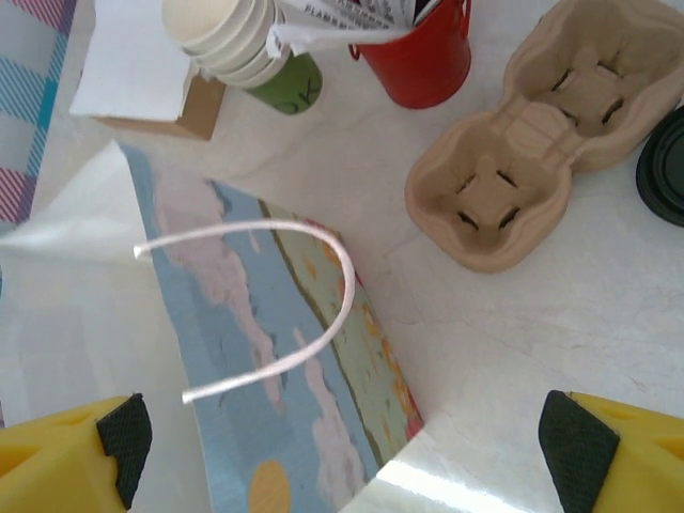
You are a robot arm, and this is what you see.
**Which has the larger depth value, the point at (406, 119) or the point at (621, 255)?**
The point at (406, 119).

**With the point at (126, 268) as zero, what's the depth of the point at (343, 105)? Report lengths in centimetres. No need to be exact.**
15 cm.

**distance from camera to the point at (164, 437)? Report lengths in centimetres. No need to be exact.**
29 cm.

**Do you think the point at (330, 108) or the point at (144, 343) is closer to the camera?**
The point at (144, 343).

**Checking: how far is the point at (144, 343) from the point at (621, 255)? Report lengths in centimetres. No need to be exact.**
38 cm.

